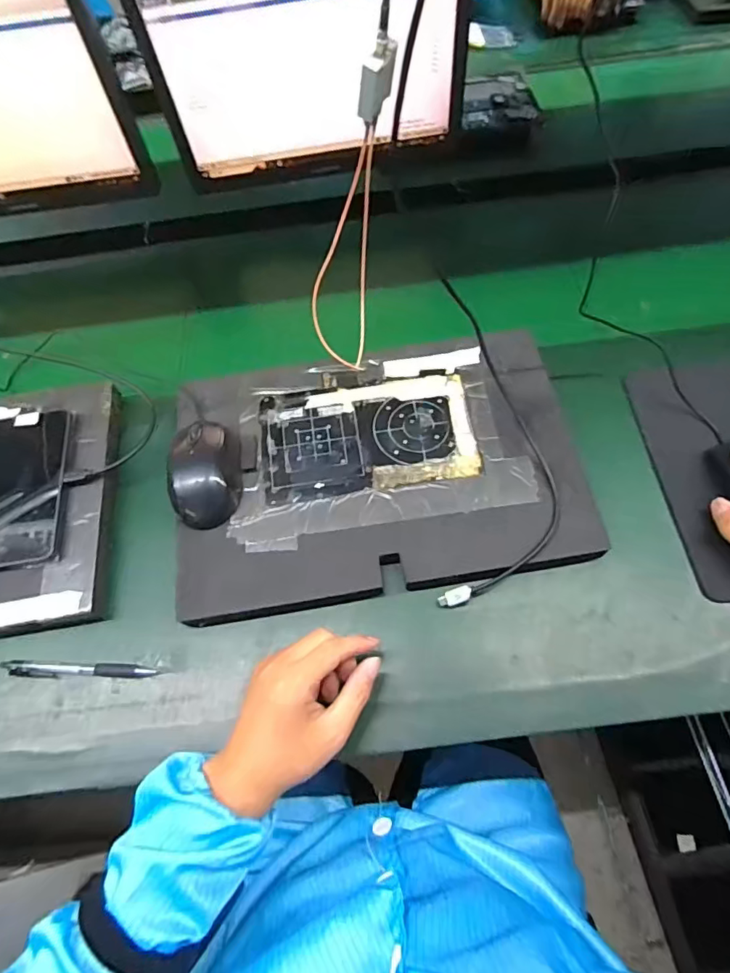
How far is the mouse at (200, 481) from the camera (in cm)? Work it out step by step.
Edges: (204, 420), (204, 530)
Physical size ≈ 10.8 cm
Size in pixels = 530 - 420 = 110 px
Focal length ≈ 510 px
Depth = focal length × physical size / size in pixels = 510 × 10.8 / 110 = 50.1 cm
